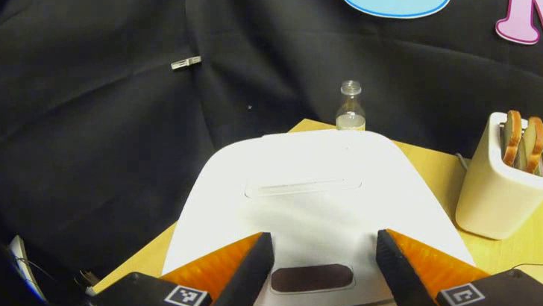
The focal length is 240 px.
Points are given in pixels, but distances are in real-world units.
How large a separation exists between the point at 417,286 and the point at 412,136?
55.0cm

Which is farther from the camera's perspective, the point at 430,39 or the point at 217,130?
the point at 217,130

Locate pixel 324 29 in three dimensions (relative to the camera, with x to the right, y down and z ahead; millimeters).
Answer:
(119, -350, 511)

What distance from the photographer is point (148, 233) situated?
32.50 inches

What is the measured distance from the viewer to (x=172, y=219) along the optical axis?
2.913 ft

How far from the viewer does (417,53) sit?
16.21 inches

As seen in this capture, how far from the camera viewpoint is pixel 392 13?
389mm

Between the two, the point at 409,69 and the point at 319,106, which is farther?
the point at 319,106

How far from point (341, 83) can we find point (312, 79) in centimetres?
8.0

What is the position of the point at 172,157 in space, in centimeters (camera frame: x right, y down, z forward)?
(-36.3, 2.5, 82.0)

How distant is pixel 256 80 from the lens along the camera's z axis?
70.7 cm

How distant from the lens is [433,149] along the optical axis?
0.508m

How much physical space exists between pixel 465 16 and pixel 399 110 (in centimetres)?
31.2

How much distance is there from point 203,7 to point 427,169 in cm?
83.8

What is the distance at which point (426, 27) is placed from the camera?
36.5cm

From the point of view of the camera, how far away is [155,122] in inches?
28.98

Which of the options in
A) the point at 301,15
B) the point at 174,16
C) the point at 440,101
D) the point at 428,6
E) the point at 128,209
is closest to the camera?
the point at 428,6
